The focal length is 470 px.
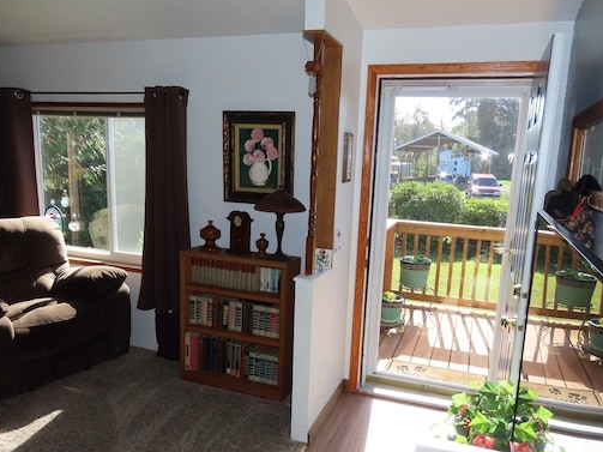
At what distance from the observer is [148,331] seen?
11.9 ft

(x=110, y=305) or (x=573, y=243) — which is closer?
(x=573, y=243)

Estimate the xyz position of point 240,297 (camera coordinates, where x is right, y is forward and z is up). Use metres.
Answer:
(-0.38, 2.94, -0.46)

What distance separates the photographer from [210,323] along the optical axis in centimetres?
302

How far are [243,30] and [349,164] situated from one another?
1110 millimetres

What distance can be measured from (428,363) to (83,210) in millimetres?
2968

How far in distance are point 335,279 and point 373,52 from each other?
1360mm

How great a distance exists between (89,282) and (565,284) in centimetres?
300

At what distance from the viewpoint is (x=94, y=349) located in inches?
126

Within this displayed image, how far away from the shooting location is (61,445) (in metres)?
2.34

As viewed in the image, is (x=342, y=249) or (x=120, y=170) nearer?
(x=342, y=249)

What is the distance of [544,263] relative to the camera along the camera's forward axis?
111cm

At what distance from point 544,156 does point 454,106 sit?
128 centimetres

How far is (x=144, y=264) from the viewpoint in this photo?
3.31 metres

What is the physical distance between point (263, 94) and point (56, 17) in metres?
1.30

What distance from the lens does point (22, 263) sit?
11.0 feet

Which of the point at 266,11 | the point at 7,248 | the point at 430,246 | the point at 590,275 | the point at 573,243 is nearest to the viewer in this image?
the point at 590,275

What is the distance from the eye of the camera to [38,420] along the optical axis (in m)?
2.56

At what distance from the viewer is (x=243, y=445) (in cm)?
238

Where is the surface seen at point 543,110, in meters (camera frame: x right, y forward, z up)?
(1.03, 1.97, 0.49)

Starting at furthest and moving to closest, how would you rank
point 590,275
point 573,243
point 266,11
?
1. point 266,11
2. point 573,243
3. point 590,275

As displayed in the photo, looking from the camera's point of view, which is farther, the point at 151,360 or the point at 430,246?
the point at 430,246

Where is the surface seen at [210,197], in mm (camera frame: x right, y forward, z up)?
(-636, 3309, 198)
